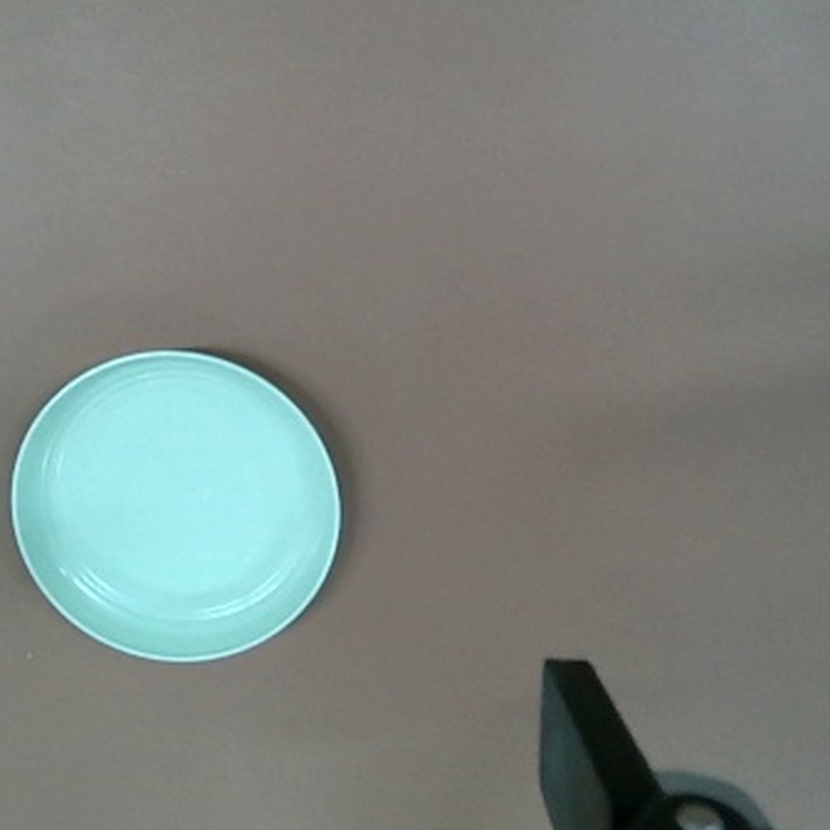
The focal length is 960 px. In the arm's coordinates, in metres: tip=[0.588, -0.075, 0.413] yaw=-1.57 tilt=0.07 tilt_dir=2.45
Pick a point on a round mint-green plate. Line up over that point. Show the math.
Round mint-green plate: pixel (174, 487)
Spot straight below the gripper: (338, 314)
Error right in the picture ≈ -0.103 m
Error up in the picture ≈ -0.107 m
Picture right, in the arm's axes = (cos(yaw), sin(yaw)) = (cos(-1.57), sin(-1.57)) = (0.001, -1.000)
Picture up, in the arm's axes = (-sin(yaw), cos(yaw)) = (1.000, 0.001)
Move = error right · picture right + error up · picture up = -0.103 · (0.001, -1.000) + (-0.107) · (1.000, 0.001) = (-0.107, 0.103) m
Goal = tip + move = (0.588, -0.075) + (-0.107, 0.103) = (0.481, 0.028) m
Length of the move = √((-0.107)² + 0.103²) = 0.149 m
Lined up already (within 0.02 m)? 0.149 ≥ 0.02, so no
